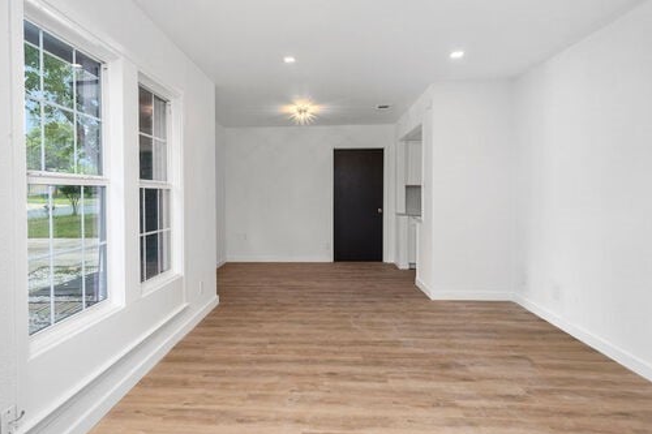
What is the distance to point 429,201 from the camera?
5017mm

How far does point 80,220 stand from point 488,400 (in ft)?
8.75

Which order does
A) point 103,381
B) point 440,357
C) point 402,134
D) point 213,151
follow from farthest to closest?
point 402,134 → point 213,151 → point 440,357 → point 103,381

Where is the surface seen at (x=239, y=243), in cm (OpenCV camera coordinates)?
(-171, 51, 765)

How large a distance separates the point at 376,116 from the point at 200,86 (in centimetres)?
348

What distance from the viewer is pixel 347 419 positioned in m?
2.25

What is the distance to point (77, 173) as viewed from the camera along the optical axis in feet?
7.11

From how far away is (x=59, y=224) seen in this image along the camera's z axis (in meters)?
2.03

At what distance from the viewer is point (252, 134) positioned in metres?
7.51

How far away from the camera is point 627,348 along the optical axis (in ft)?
10.1

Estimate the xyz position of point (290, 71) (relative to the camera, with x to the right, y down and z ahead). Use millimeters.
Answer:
(-388, -1537, 4161)

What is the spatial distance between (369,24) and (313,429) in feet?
9.26

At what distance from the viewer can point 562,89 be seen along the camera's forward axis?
3841mm

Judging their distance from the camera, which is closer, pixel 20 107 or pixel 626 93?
pixel 20 107

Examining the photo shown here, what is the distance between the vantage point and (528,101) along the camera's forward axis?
4443 mm

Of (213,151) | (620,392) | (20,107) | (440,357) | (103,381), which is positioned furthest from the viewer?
(213,151)

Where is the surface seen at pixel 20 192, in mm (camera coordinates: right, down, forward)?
(-1293, -105, 1591)

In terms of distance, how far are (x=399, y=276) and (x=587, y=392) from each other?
145 inches

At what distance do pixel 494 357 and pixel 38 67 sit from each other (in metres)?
3.56

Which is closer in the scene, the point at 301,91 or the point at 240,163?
the point at 301,91

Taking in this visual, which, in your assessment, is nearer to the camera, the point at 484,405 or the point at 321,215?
the point at 484,405

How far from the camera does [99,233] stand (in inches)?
95.0

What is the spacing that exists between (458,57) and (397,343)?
108 inches
